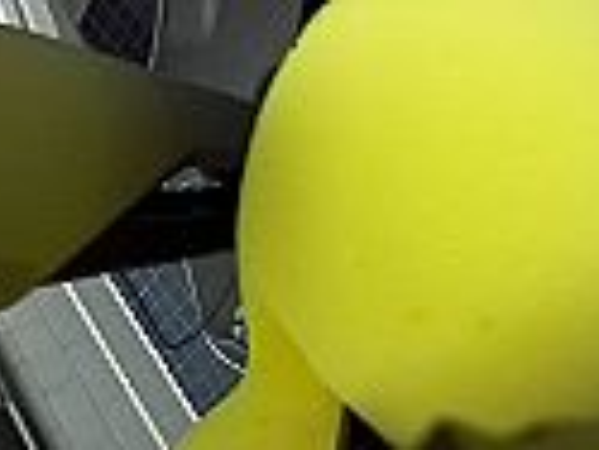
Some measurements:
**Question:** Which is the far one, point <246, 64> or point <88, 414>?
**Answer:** point <88, 414>

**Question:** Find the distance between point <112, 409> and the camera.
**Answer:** 97.1 cm

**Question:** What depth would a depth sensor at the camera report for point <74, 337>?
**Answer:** 103.9 cm

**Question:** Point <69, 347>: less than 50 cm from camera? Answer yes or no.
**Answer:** no

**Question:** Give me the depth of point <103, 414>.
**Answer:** 95.5 cm

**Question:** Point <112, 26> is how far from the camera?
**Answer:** 102.5 cm

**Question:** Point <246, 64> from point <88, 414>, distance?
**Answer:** 85.8 cm

